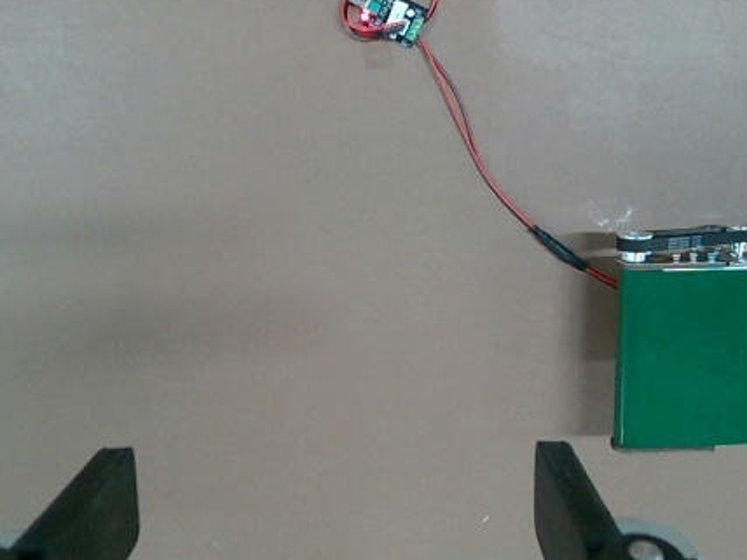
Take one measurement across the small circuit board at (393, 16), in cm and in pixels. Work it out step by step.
Actual span ~ 5.1 cm
Opposite edges: (364, 1), (420, 30)
Span in the image = sqrt((420 - 364)**2 + (30 - 1)**2) = 63 px
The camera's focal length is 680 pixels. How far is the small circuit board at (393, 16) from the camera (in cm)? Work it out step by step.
Distance from the camera = focal length * actual span / span in the image = 680 * 5.1 / 63 = 55.0 cm
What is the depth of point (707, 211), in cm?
59.4
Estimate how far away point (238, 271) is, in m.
0.591
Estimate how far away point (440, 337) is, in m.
0.604
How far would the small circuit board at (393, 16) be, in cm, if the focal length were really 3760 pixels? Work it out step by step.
Distance from the camera = focal length * actual span / span in the image = 3760 * 5.1 / 63 = 304.4 cm
